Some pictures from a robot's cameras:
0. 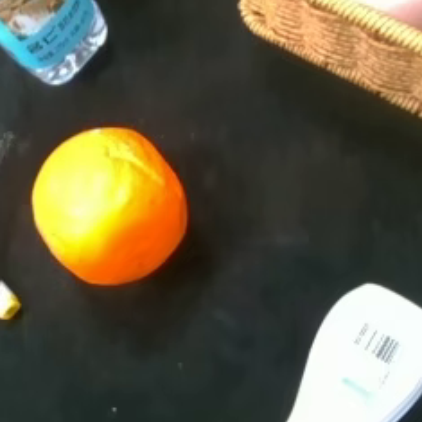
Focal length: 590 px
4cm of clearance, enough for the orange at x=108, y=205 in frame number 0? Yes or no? no
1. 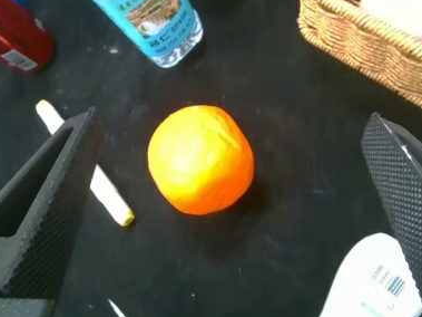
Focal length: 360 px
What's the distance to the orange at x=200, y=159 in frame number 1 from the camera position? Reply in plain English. I'd say 22.6cm.
